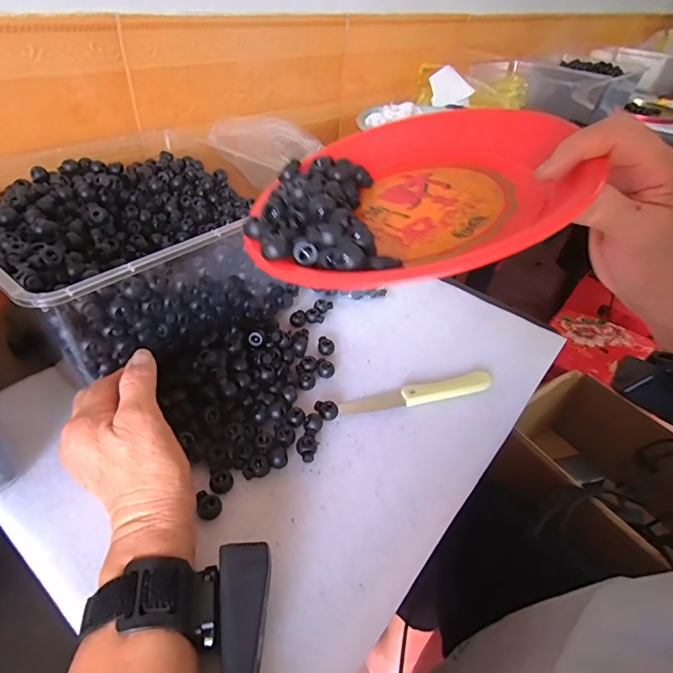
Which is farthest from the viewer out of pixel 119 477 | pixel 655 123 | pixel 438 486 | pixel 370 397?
pixel 655 123

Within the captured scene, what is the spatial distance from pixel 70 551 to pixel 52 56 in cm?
57.6

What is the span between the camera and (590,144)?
259 millimetres

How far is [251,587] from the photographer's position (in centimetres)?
26.5

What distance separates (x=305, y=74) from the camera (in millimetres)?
845

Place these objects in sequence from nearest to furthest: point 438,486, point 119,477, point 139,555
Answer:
point 139,555, point 119,477, point 438,486

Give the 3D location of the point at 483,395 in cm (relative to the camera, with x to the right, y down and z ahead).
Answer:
(14.8, 6.0, 44.5)

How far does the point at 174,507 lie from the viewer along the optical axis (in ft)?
0.889

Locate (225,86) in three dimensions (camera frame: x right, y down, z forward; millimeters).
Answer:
(-186, -418, 742)

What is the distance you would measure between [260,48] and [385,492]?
742 millimetres

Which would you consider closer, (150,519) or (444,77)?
(150,519)

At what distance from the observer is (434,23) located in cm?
101.4

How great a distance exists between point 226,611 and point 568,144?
338 millimetres

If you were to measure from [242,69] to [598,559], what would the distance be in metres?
0.875

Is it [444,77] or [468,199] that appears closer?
[468,199]

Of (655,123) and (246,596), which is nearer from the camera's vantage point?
(246,596)

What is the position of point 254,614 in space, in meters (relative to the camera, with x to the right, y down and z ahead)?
(-0.048, 0.162, 0.258)

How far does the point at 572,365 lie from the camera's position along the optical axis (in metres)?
1.048

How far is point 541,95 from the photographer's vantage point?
1.426 meters

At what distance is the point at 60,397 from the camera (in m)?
0.405

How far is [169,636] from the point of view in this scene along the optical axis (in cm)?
22.7

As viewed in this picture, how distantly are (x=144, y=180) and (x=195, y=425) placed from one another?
32.7 centimetres

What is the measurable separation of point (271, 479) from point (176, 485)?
9.6cm
